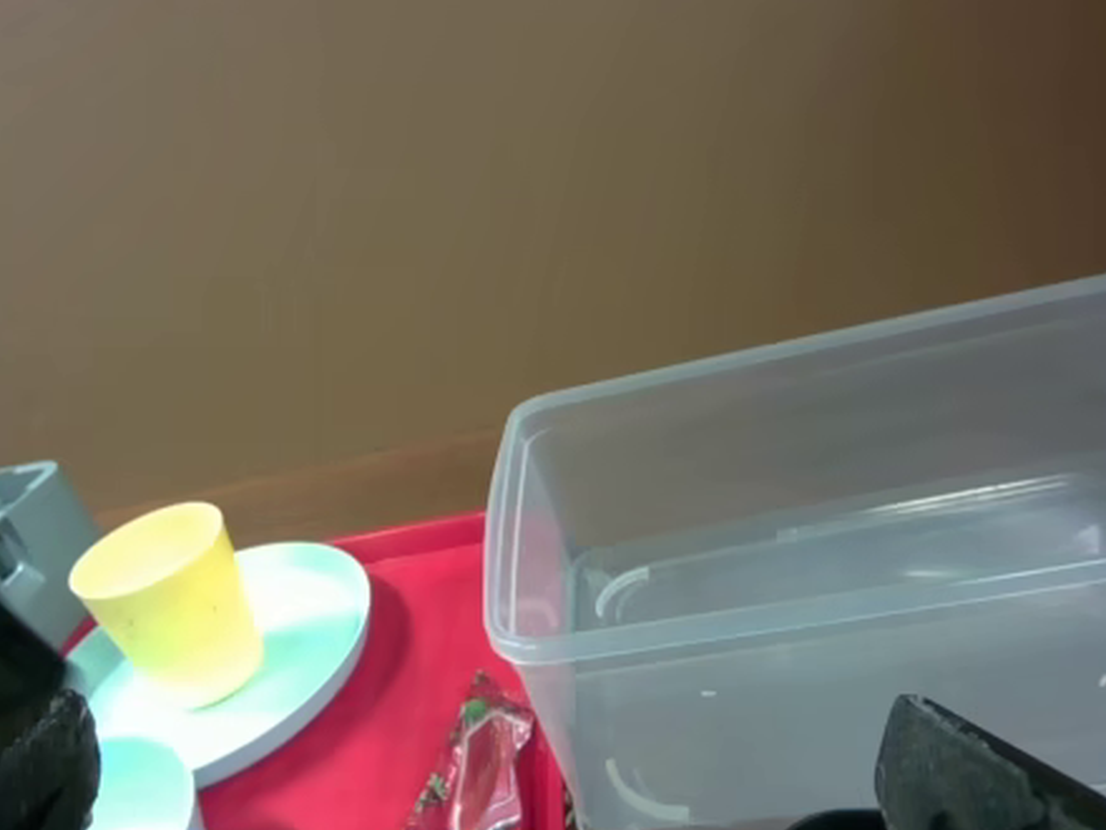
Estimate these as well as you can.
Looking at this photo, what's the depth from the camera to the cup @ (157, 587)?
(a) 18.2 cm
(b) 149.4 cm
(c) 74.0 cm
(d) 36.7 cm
(d) 36.7 cm

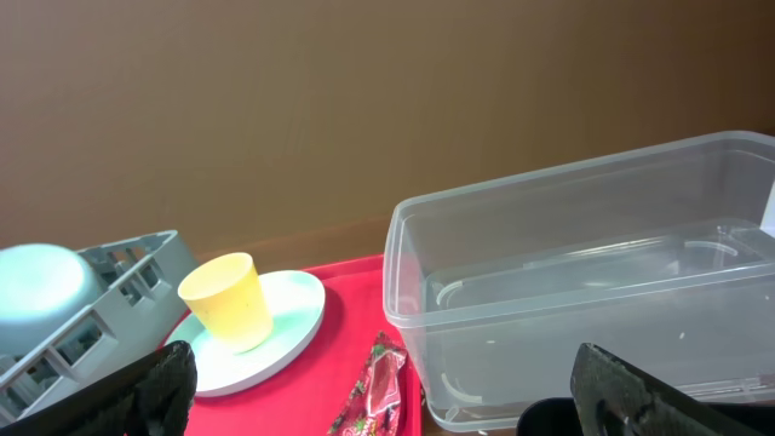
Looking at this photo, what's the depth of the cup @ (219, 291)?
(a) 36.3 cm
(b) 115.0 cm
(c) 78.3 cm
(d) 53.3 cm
(a) 36.3 cm

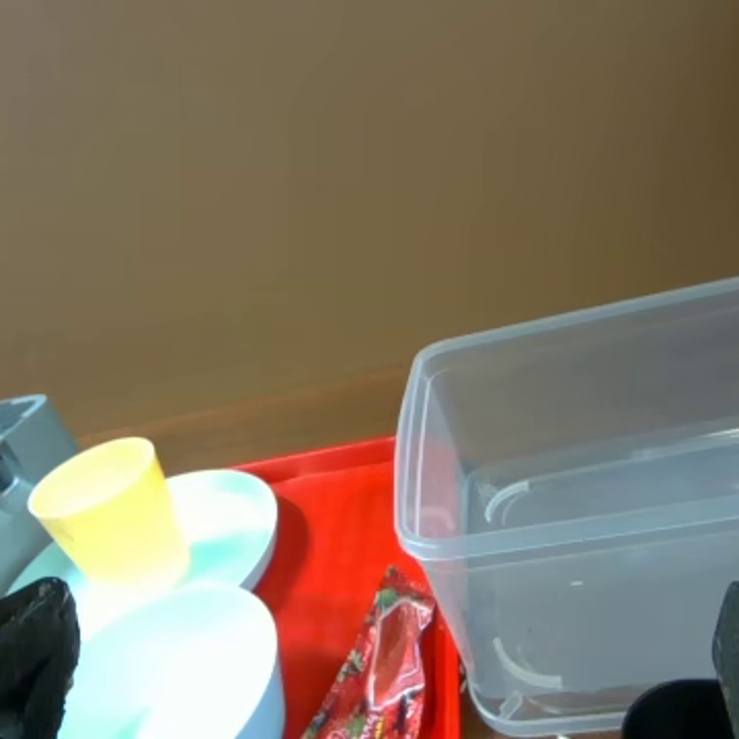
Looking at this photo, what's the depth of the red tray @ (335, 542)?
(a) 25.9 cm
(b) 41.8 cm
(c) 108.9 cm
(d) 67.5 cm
(b) 41.8 cm

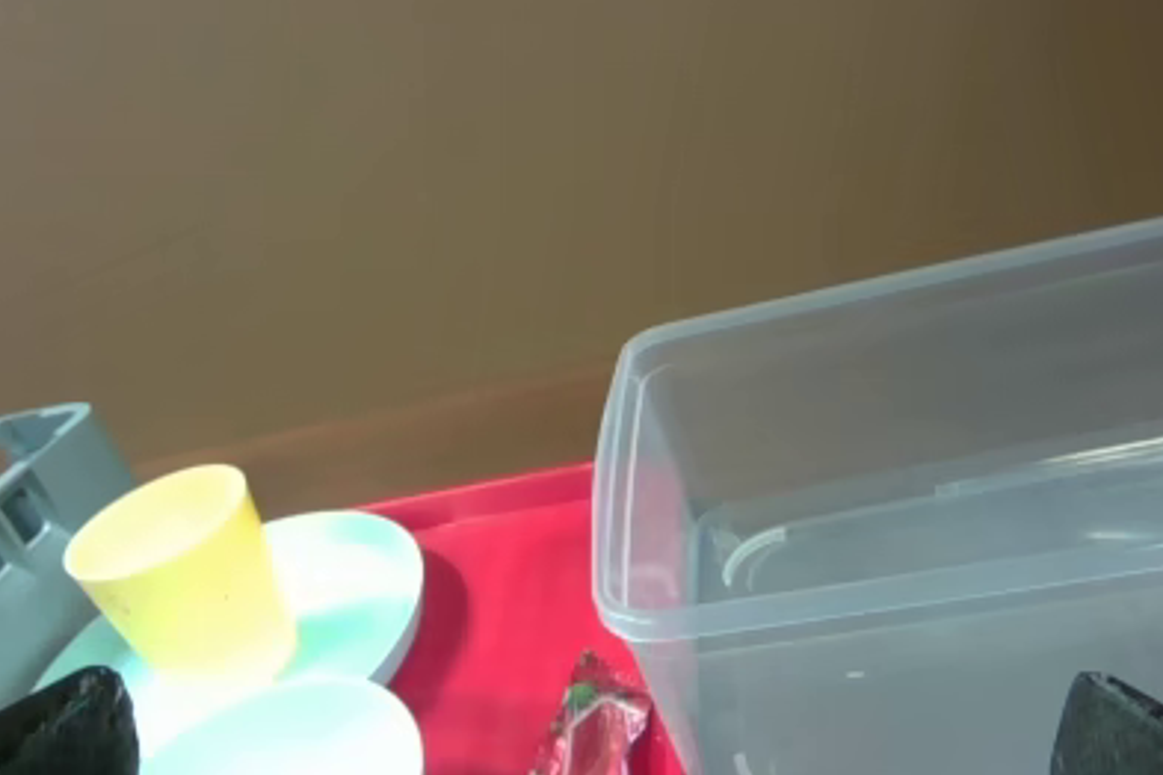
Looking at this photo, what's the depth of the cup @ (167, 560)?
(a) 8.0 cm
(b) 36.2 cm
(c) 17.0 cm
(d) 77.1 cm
(b) 36.2 cm

